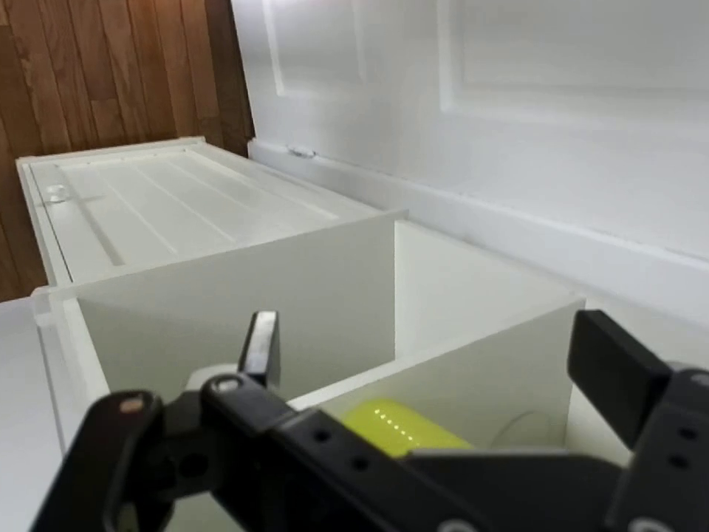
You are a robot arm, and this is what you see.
Comparing the spot at column 523, row 178 with the yellow cup at column 404, row 427, the nearer to the camera is the yellow cup at column 404, row 427.
Comparing the spot at column 38, row 452 with the spot at column 326, row 86, the nearer to the camera is the spot at column 38, row 452.
Comparing the spot at column 373, row 227 with the spot at column 24, row 83, the nearer to the camera is the spot at column 373, row 227.
Comparing the spot at column 384, row 442 with the spot at column 114, row 149, the nearer to the camera is the spot at column 384, row 442.
